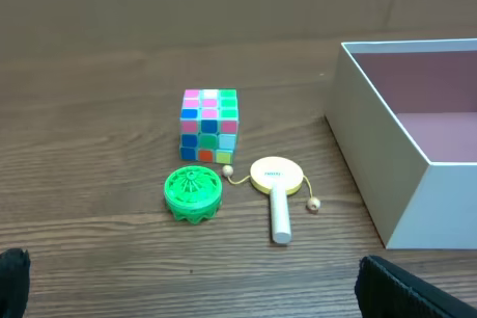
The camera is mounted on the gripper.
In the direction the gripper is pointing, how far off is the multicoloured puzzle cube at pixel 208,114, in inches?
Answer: About 9.3 inches along the axis.
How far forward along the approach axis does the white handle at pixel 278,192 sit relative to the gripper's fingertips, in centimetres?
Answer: 18.6 centimetres from the fingertips.
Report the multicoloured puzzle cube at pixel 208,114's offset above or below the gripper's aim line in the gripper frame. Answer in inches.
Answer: It's 1.7 inches down in the gripper's frame.
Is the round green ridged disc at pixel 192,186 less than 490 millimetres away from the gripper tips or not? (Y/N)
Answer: Y
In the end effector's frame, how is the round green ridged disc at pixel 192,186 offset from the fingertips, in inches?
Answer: Move the gripper 0.1 inches to the left, 3.6 inches down and 7.3 inches forward.
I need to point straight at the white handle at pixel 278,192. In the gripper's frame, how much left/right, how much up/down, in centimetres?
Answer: To center the white handle at pixel 278,192 on the tool axis, the gripper moves 7.5 centimetres to the right and 9.8 centimetres down.
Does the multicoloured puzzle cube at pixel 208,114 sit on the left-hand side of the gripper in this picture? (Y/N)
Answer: N
